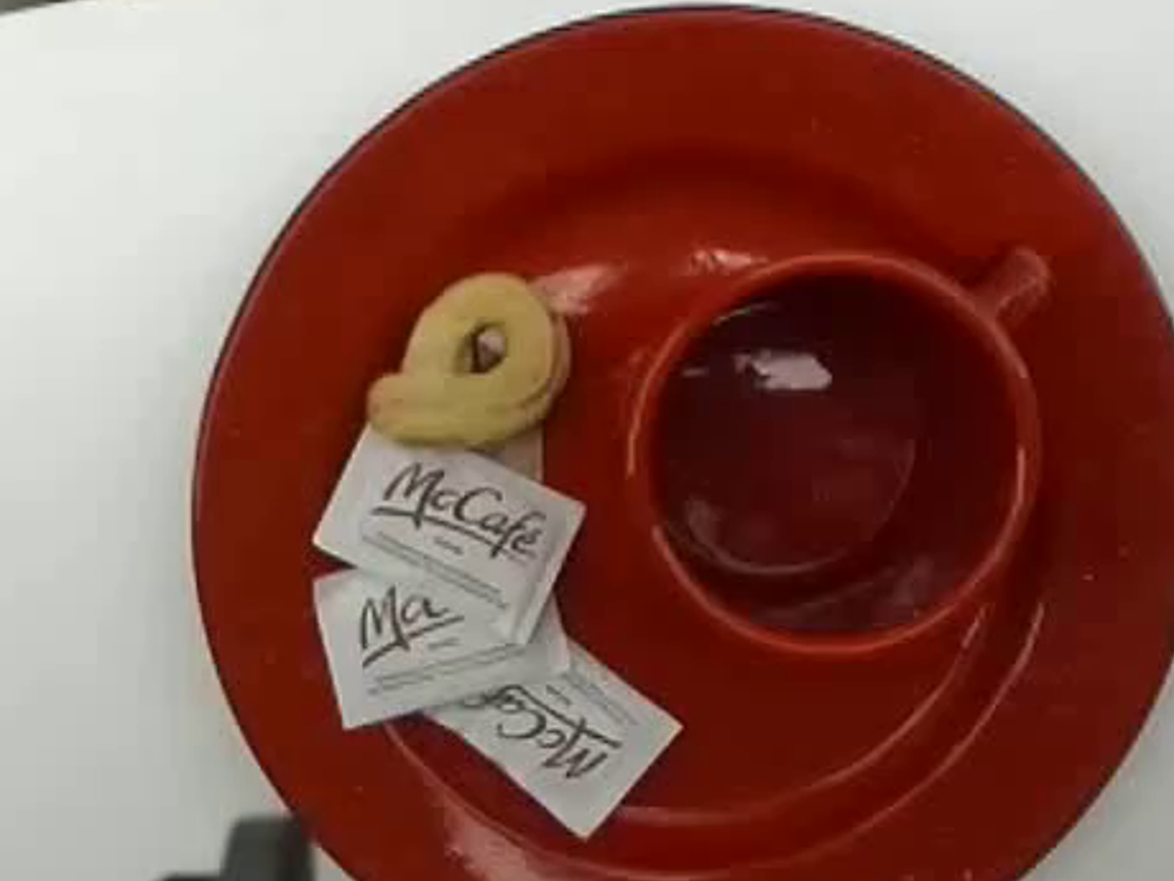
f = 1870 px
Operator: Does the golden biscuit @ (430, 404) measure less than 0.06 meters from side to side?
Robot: Yep.
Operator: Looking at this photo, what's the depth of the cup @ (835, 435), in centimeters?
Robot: 49.6 centimeters.
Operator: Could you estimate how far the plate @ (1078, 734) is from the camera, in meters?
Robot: 0.502 meters.
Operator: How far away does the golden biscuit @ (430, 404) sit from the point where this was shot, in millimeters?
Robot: 487 millimeters.
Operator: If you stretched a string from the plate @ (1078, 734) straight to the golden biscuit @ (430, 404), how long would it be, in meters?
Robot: 0.194 meters.
